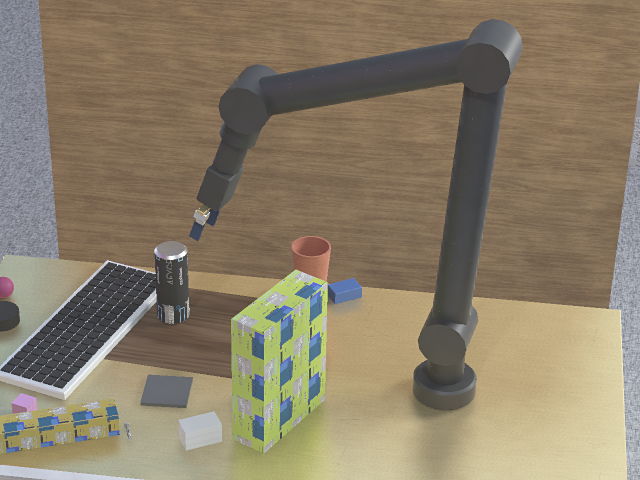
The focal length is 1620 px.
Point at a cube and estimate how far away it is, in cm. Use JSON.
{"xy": [24, 404], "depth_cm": 243.3}
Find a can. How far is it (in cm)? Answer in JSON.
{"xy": [172, 282], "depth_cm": 261.3}
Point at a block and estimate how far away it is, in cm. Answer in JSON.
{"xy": [344, 291], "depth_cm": 271.6}
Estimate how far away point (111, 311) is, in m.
2.662
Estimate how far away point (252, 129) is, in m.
2.348
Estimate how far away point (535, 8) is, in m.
2.817
